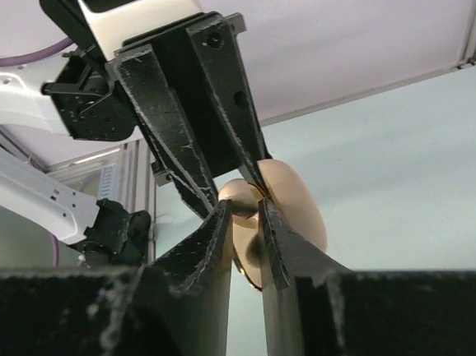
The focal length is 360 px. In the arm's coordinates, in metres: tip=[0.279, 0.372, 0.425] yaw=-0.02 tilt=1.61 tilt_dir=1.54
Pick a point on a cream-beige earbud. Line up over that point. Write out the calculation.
Cream-beige earbud: at (291, 195)
Where the gripper would land: (246, 208)
Offset right in the picture ≈ 0.020 m
Offset up in the picture ≈ 0.002 m
Picture right, in the arm's axes = (cos(yaw), sin(yaw)) = (cos(-0.02), sin(-0.02)) = (1.000, -0.020)
Picture up, in the arm's axes = (-sin(yaw), cos(yaw)) = (0.020, 1.000)
Move = offset right × picture right + offset up × picture up = 0.020 × (1.000, -0.020) + 0.002 × (0.020, 1.000) = (0.020, 0.002) m
New position = tip + move = (0.279, 0.372) + (0.020, 0.002) = (0.299, 0.374) m
Distance to move = √(0.020² + 0.002²) = 0.02010 m
Already lined up (within 0.02 m)? 0.02010 ≥ 0.02, so no
